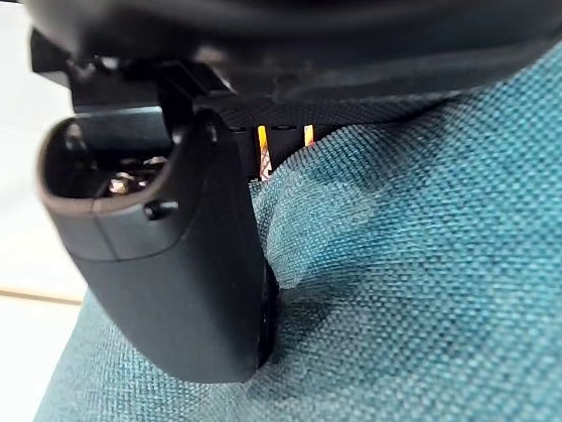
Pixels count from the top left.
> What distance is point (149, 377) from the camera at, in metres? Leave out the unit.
0.100
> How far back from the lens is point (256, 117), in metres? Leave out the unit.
0.070
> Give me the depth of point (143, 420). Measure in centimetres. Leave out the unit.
9.5
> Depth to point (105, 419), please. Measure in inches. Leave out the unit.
3.9
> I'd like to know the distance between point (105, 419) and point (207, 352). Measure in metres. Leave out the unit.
0.061
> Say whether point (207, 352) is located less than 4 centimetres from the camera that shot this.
No.
